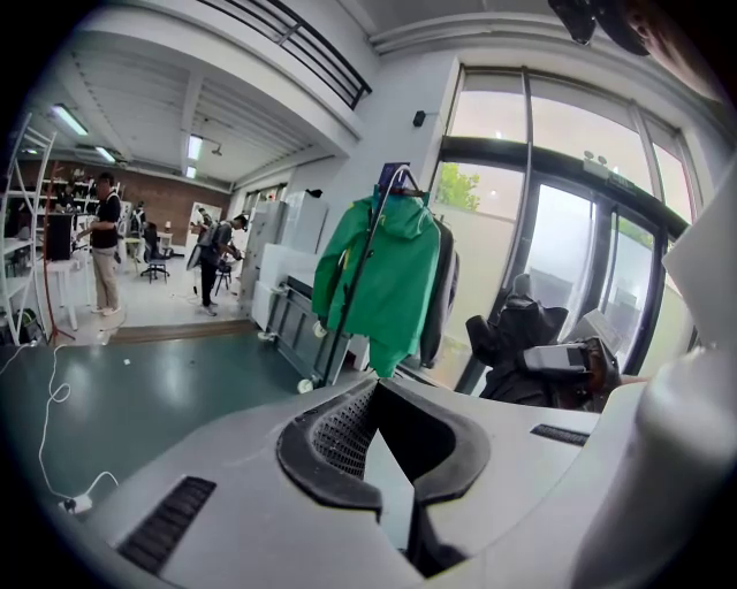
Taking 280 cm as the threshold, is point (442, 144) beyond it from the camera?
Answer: No.
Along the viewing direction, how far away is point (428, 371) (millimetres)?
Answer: Around 1735 mm.
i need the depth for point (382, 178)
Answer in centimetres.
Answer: Roughly 162.3 cm.
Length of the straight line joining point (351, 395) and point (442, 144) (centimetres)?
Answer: Somewhere around 239.1 cm.
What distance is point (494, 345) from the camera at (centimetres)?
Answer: 18.4 cm.
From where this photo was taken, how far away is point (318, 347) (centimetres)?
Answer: The camera is 140.1 cm from point (318, 347).
